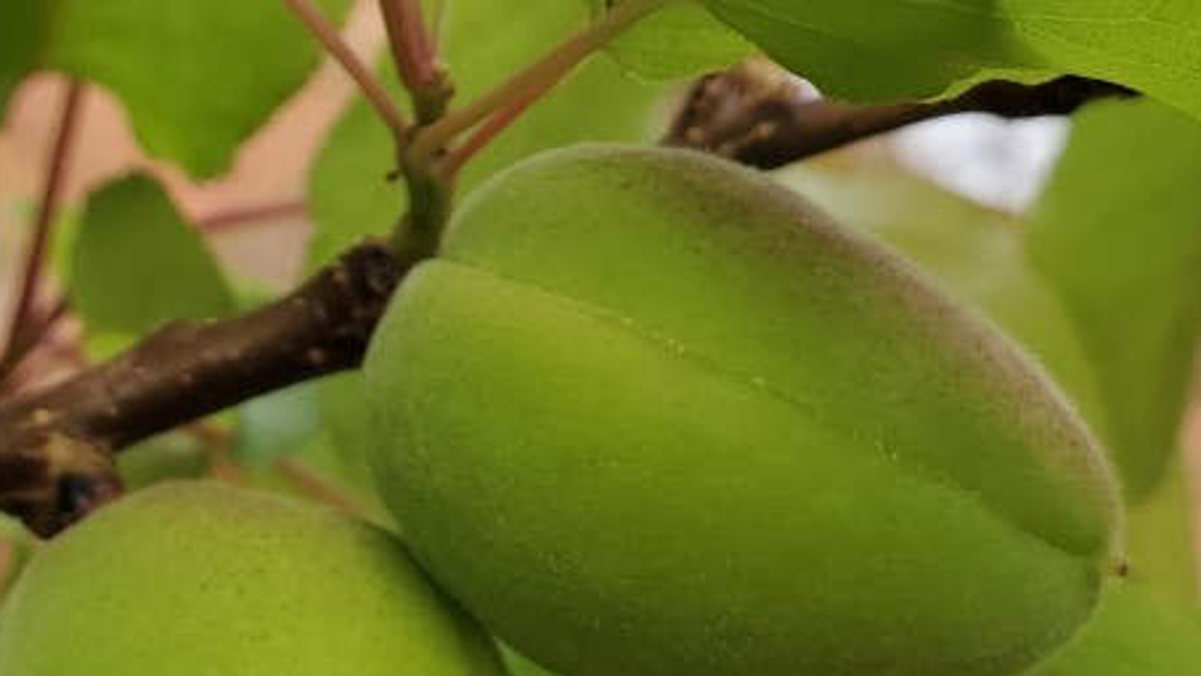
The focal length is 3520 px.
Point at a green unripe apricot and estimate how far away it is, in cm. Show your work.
Location: (727, 449)
Edge pixels: (388, 314), (1093, 592)
Size in the image = sqrt((1093 - 388)^2 + (592 - 314)^2) = 758 px
True size ≈ 3.8 cm
Distance = focal length * true size / size in the image = 3520 * 3.8 / 758 = 17.6 cm
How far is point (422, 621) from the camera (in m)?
0.183
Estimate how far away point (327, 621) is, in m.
0.178
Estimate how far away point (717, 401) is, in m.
0.174
